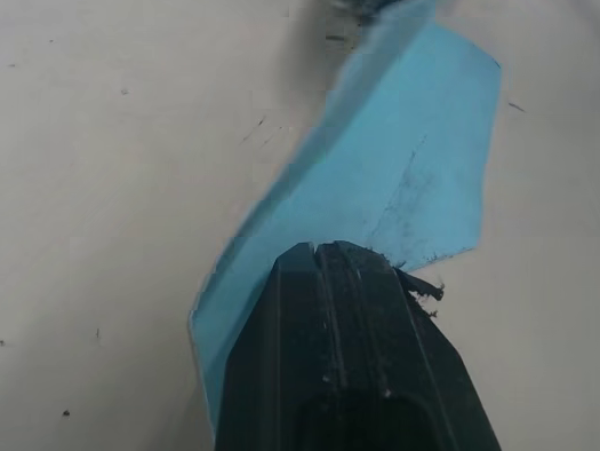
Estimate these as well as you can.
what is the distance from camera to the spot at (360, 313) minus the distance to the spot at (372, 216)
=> -4.3 centimeters.
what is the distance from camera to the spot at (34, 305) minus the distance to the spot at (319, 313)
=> 2.4 centimeters.
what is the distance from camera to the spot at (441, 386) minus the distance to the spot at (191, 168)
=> -4.8 centimeters.
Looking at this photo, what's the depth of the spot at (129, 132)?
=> 11.0 centimeters.
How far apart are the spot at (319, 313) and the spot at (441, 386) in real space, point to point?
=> 1.9 centimeters.
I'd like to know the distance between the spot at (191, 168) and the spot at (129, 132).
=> 1.9 centimeters.
